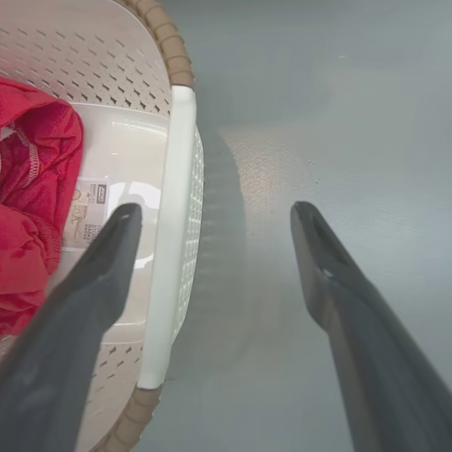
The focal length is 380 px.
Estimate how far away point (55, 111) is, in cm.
25.6
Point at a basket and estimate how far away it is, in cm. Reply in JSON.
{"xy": [41, 18], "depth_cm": 20.2}
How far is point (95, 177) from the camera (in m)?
0.270
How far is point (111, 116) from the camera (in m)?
0.266
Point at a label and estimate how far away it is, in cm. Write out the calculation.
Pixel: (90, 201)
Opposite edges: (78, 249), (97, 178)
Span in pixels = sqrt((97 - 78)^2 + (249 - 178)^2) = 73 px
Actual span ≈ 5.2 cm
Depth = focal length * actual span / span in pixels = 380 * 5.2 / 73 = 27.1 cm
